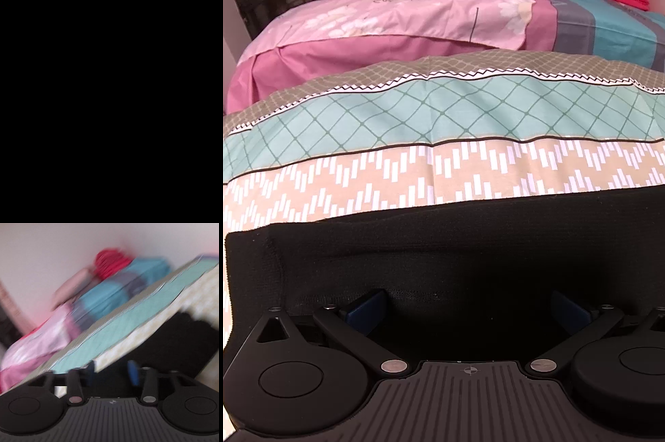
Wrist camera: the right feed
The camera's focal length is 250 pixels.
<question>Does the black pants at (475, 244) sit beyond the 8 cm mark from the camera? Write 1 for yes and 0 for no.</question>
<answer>1</answer>
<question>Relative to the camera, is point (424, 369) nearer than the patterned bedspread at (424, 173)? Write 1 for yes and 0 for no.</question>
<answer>1</answer>
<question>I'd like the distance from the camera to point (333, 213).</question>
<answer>Its depth is about 18 cm.</answer>
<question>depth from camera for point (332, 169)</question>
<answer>The depth is 19 cm.</answer>
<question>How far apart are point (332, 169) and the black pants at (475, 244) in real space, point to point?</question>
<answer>Just about 13 cm.</answer>
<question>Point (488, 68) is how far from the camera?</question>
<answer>I'd say 22 cm.</answer>
